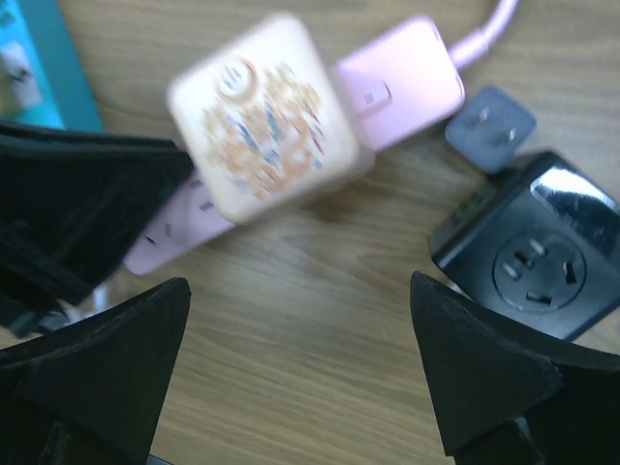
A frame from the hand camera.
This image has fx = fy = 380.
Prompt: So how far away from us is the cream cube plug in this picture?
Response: 12.8 centimetres

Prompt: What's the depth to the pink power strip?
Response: 17.0 centimetres

